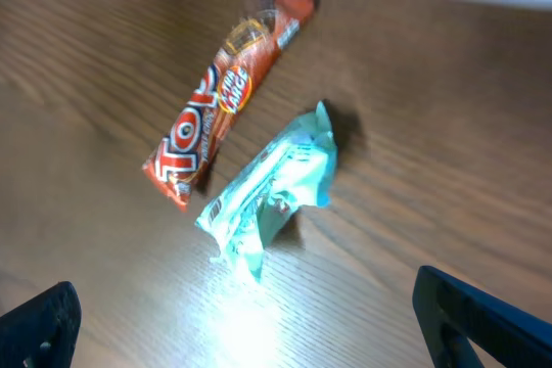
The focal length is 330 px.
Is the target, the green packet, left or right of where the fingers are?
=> right
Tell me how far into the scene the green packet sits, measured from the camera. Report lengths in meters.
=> 0.192 m
